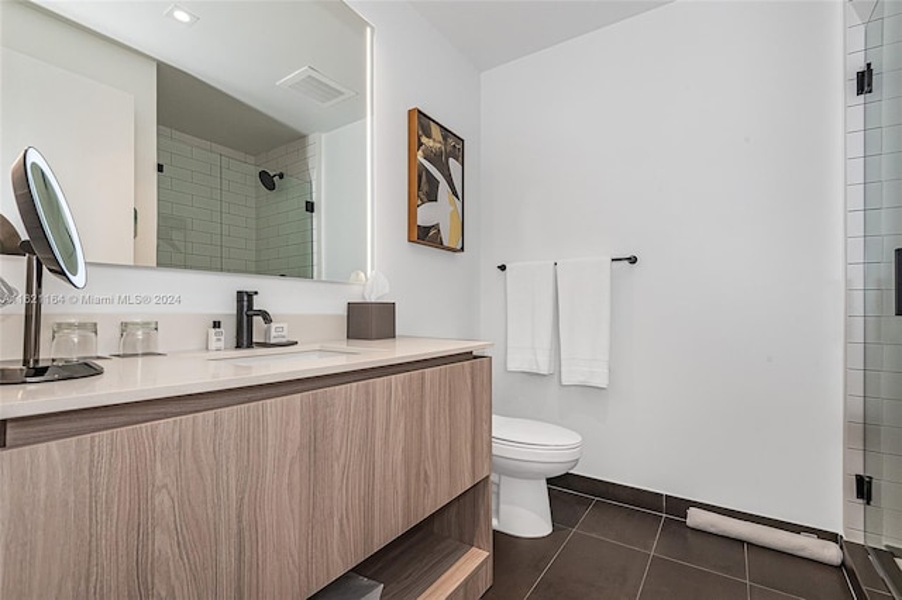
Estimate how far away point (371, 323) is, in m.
1.653
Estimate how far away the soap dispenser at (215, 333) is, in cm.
125.3
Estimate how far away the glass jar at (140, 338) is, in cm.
107.6
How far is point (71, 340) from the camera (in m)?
0.975
